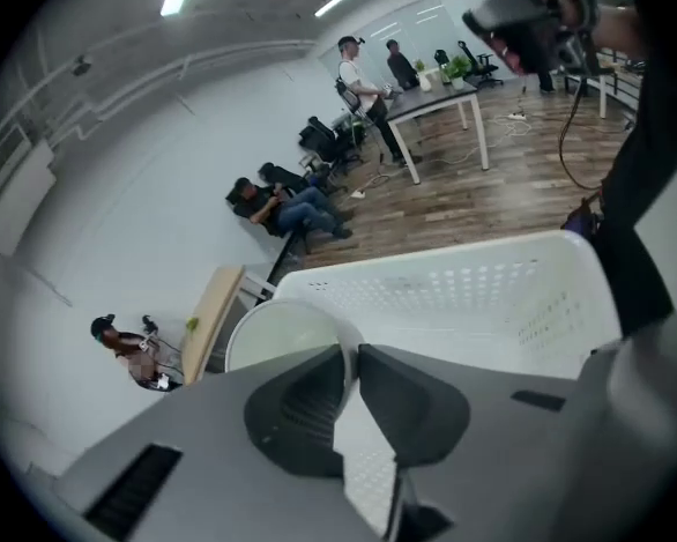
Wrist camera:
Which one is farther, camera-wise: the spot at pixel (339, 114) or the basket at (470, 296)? The spot at pixel (339, 114)
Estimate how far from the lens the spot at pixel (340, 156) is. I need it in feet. 9.5 ft
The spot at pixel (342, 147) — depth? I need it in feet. 9.2 ft
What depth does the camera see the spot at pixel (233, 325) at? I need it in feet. 6.5 ft
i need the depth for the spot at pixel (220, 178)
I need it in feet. 5.9 ft
